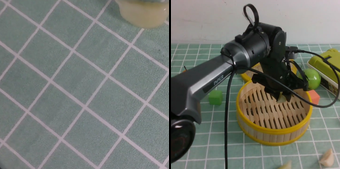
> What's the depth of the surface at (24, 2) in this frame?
Approximately 380 mm.
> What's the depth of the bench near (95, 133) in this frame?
Approximately 327 mm.
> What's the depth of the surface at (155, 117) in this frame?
Approximately 314 mm.
